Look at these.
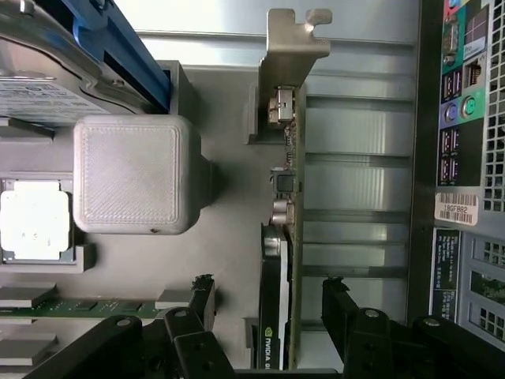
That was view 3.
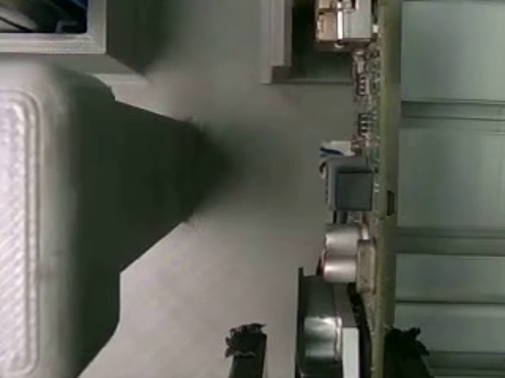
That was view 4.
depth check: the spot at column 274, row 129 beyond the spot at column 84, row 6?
Yep

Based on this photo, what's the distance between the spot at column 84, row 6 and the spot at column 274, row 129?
2.6 inches

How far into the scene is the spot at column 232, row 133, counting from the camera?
7.5 inches

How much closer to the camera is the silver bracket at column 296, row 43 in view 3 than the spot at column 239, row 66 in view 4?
3.8 inches

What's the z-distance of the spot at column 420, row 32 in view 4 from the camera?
7.4 inches

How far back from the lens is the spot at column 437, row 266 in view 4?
7.7 inches

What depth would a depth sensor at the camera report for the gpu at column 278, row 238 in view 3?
5.6 inches

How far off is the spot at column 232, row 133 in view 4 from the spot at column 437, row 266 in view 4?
3.0 inches

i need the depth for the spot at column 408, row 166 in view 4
7.6 inches

